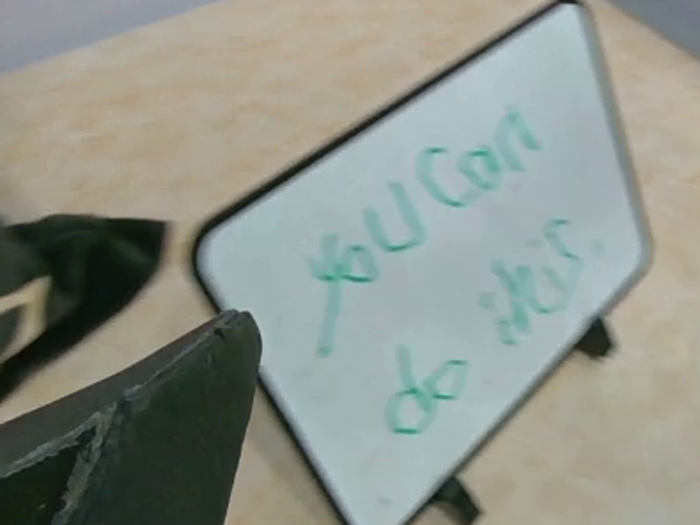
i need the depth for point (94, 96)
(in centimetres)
Approx. 68.2cm

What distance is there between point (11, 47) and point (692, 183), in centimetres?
Approx. 60.1cm

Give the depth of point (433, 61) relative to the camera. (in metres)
Approx. 0.729m

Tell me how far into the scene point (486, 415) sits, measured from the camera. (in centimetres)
Approx. 45.7cm

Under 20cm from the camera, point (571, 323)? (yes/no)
No

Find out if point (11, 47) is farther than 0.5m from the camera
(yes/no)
Yes

